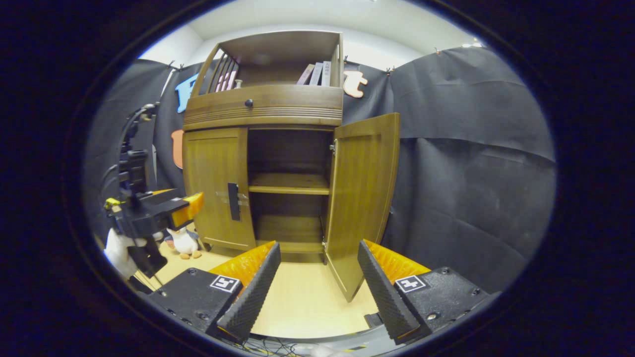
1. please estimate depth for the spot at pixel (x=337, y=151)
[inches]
14.9 inches.
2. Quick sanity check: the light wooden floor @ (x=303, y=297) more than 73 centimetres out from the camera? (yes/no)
no
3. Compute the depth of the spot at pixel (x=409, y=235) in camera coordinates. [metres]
I'd say 0.740 metres.
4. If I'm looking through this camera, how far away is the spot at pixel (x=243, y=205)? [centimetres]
It's roughly 43.1 centimetres from the lens.
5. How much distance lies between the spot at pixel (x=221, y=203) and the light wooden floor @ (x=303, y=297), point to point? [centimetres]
About 40.8 centimetres, straight-line.
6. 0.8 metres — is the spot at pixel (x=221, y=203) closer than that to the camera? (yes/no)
yes
